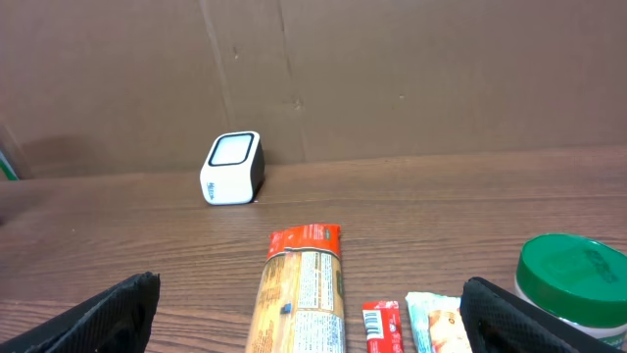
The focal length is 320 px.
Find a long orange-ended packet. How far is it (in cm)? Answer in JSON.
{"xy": [297, 325], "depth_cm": 26.3}
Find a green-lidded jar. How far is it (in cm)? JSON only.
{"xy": [571, 274], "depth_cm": 21.0}
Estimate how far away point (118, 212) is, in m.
0.57
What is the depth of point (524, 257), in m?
0.23
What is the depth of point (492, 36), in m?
0.49
